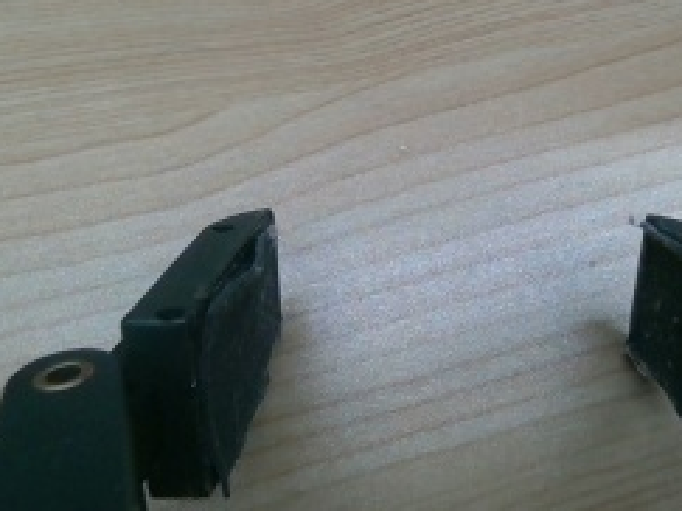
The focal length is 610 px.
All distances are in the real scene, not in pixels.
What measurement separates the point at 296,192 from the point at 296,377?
0.124ft

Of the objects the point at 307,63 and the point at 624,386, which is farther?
the point at 307,63

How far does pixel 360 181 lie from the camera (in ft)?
0.406

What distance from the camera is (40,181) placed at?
129mm

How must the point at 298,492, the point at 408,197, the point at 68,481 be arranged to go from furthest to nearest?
the point at 408,197
the point at 298,492
the point at 68,481

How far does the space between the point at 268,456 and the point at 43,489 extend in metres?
0.051

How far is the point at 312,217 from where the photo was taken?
121mm

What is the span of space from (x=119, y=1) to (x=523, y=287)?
11.9 centimetres

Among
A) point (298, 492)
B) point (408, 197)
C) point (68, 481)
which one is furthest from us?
point (408, 197)

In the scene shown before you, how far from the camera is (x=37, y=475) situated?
2.18 inches

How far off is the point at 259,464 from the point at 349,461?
0.014 metres

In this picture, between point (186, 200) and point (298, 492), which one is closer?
point (298, 492)

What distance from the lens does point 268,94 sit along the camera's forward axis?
0.446 ft

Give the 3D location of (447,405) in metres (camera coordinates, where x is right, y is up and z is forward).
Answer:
(0.018, -0.025, 0.102)

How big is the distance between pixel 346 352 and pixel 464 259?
0.092 feet

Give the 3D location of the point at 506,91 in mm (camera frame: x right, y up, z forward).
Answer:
(37, 37, 132)

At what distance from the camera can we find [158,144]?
0.431ft

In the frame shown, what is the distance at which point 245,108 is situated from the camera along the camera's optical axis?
134mm

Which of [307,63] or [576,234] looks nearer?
[576,234]

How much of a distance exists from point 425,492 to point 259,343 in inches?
1.43

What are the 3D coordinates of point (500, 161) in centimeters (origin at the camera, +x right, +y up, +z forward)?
(3.3, 2.0, 12.3)

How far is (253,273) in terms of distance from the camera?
8.4cm

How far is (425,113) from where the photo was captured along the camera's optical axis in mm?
130
